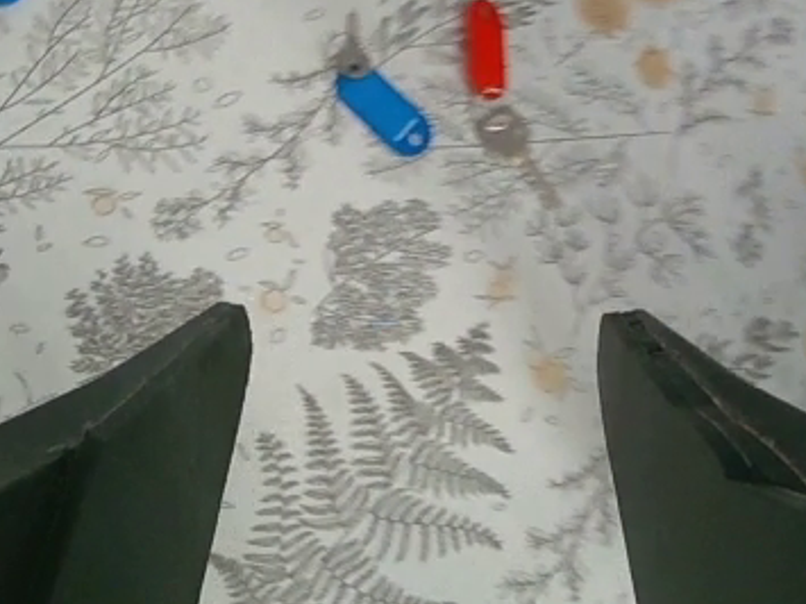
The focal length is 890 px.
So is the red-tagged key left of the fingers, or right of them?
Answer:
right
Lateral offset, tool tip to the solid blue tag at [368, 94]? I need it in centimeters. No need to be exact. Leave out the unit. Use signs: + is right.
Answer:
-3
If the gripper moves 10 cm in the direction it points, is it still short of the red-tagged key, or not? Write 1 for yes and 0 for no.
Answer:
1
Ignoring left-right and up-down, how far ahead of the fingers along the approach axis is the solid blue tag at [368, 94]? I need it in centimeters. No need to be exact. Leave out the unit.
Answer:
20
